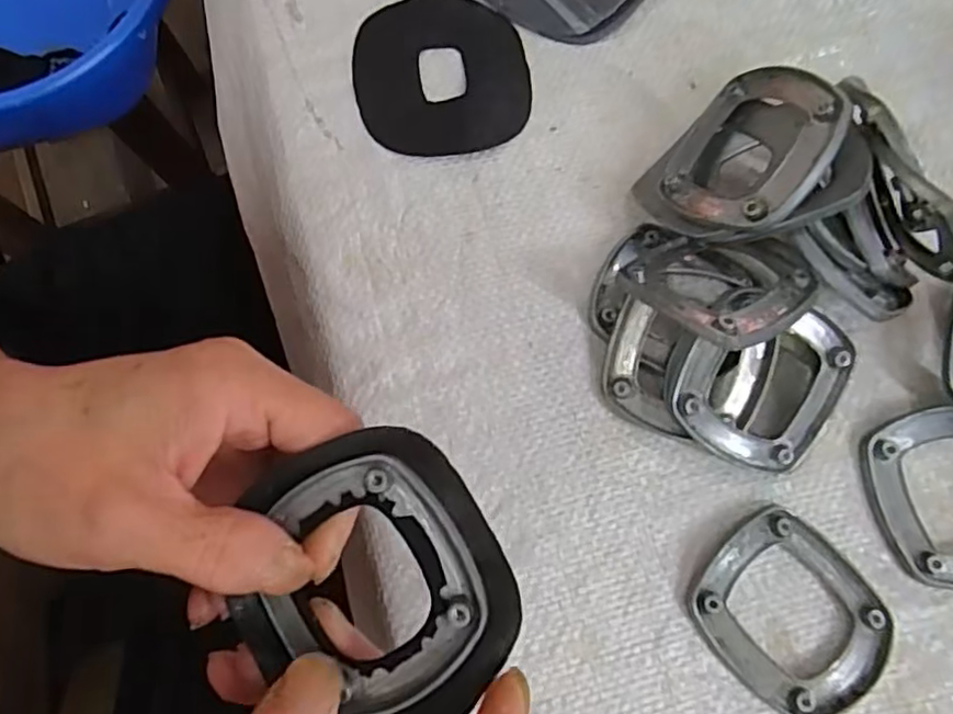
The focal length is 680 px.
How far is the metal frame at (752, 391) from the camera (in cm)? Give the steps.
Endpoints: (667, 377), (850, 377)
True span ≈ 6.6 cm
Apparent span = 850 - 667 = 183 px
Distance from the camera = focal length * true span / apparent span = 680 * 6.6 / 183 = 24.5 cm
